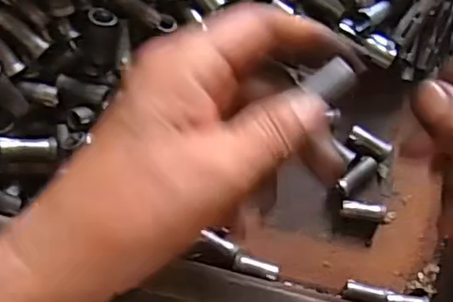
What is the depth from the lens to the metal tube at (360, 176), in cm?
34.0
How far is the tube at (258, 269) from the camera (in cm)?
33.1
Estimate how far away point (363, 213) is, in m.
0.337
